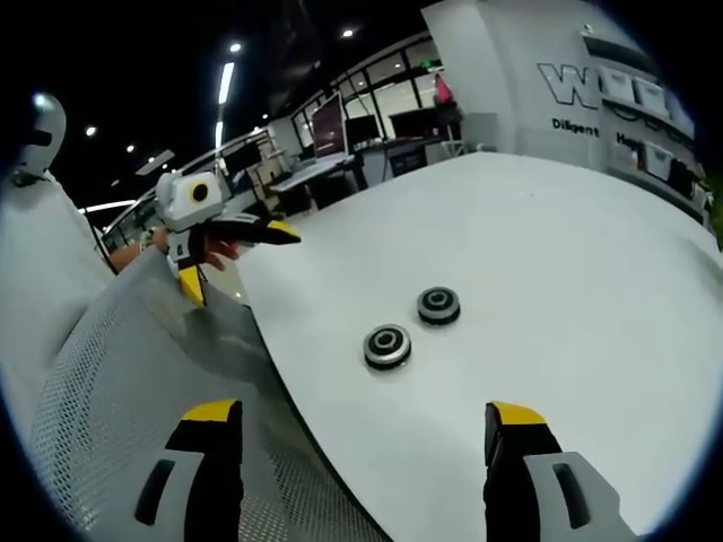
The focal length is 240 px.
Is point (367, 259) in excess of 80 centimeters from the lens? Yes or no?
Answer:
no
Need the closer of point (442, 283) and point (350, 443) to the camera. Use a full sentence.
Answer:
In the depth comparison of point (442, 283) and point (350, 443), the closer one is point (350, 443).
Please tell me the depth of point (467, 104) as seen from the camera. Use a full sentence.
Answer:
The depth of point (467, 104) is 161.8 centimeters.
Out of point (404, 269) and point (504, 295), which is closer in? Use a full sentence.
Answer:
Of point (404, 269) and point (504, 295), the one in front from the camera's view is point (504, 295).
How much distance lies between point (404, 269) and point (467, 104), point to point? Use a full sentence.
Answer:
As the crow flies, point (404, 269) to point (467, 104) is 234.0 centimeters.
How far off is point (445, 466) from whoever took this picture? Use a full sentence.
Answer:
The picture puts point (445, 466) at a depth of 12.3 centimeters.
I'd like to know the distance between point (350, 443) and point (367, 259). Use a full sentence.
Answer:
The real-world distance between point (350, 443) and point (367, 259) is approximately 26.0 centimeters.
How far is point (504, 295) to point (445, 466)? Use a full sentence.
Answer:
A straight line from point (504, 295) to point (445, 466) would be 18.3 centimeters long.
